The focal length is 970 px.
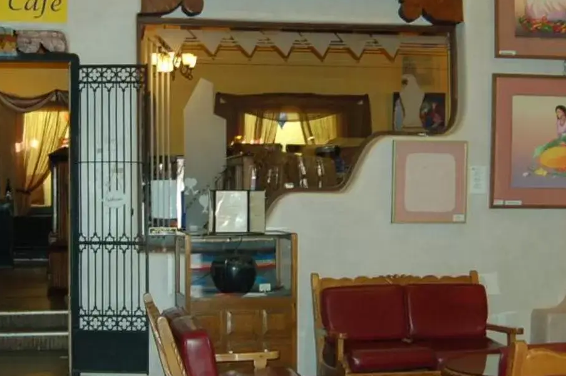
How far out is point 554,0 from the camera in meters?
8.31

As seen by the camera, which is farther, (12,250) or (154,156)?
(12,250)

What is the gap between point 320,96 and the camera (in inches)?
548

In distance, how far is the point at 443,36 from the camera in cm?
934

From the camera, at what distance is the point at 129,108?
25.2ft

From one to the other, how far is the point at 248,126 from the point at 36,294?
4321 millimetres

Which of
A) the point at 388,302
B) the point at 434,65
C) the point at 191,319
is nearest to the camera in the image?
the point at 191,319

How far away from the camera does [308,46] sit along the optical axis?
40.8 ft

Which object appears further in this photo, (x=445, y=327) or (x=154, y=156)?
(x=154, y=156)

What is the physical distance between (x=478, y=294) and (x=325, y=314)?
1297mm

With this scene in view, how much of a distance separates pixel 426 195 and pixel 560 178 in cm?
121

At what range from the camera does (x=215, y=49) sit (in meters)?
11.7

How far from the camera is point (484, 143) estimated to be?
325 inches

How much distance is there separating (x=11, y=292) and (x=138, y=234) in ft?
13.0

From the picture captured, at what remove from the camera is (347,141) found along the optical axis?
1323 cm

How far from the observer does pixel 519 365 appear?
4185 mm

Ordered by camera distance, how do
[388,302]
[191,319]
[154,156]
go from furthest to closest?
1. [154,156]
2. [388,302]
3. [191,319]

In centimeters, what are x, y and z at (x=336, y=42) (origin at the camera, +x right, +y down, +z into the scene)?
(65, -179, 1188)

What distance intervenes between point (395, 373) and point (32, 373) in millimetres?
2868

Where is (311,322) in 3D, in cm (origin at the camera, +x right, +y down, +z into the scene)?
(23, 109, 792)

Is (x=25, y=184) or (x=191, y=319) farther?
(x=25, y=184)

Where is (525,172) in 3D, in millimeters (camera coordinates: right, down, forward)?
(2038, -132, 8291)

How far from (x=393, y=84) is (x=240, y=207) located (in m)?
6.82
